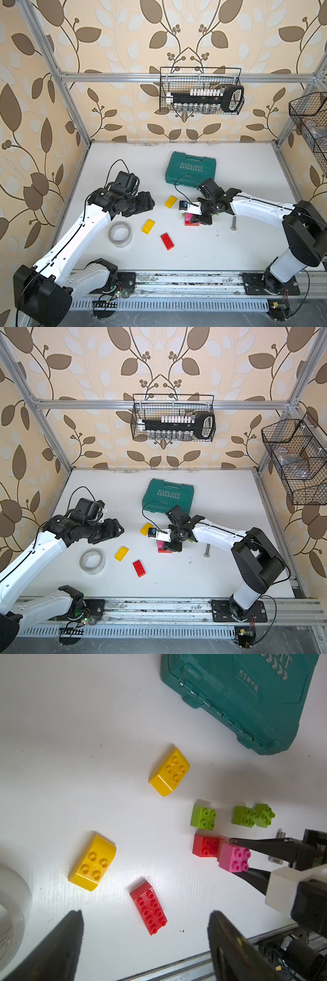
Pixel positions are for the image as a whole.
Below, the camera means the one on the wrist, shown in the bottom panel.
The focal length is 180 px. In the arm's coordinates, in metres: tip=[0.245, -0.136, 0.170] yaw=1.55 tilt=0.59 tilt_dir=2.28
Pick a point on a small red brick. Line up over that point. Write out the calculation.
Small red brick: at (206, 845)
Going straight down, the gripper lands at: (95, 853)
Error right in the image ~ 0.170 m
Error up in the image ~ -0.006 m, ignoring height (the point only appears above the landing spot because of the viewpoint)
Image right, in the arm's axes = (cos(yaw), sin(yaw)) = (cos(1.55), sin(1.55)) = (0.021, 1.000)
Image up, in the arm's axes = (-sin(yaw), cos(yaw)) = (-1.000, 0.021)
Move = error right * image right + error up * image up = 0.170 * (0.021, 1.000) + (-0.006) * (-1.000, 0.021) = (0.010, 0.170) m
Goal = tip + move = (0.245, -0.136) + (0.010, 0.170) = (0.255, 0.034) m
Length of the move = sqrt(0.010**2 + 0.170**2) = 0.170 m
Already lined up (within 0.02 m)? 0.170 >= 0.02, so no
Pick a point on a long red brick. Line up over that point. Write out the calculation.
Long red brick: at (147, 913)
Going straight down, the gripper lands at: (95, 853)
Error right in the image ~ 0.070 m
Error up in the image ~ -0.089 m
Image right, in the arm's axes = (cos(yaw), sin(yaw)) = (cos(1.55), sin(1.55)) = (0.021, 1.000)
Image up, in the arm's axes = (-sin(yaw), cos(yaw)) = (-1.000, 0.021)
Move = error right * image right + error up * image up = 0.070 * (0.021, 1.000) + (-0.089) * (-1.000, 0.021) = (0.090, 0.068) m
Goal = tip + move = (0.245, -0.136) + (0.090, 0.068) = (0.335, -0.068) m
Length of the move = sqrt(0.090**2 + 0.068**2) = 0.113 m
Already lined up (within 0.02 m)? 0.113 >= 0.02, so no
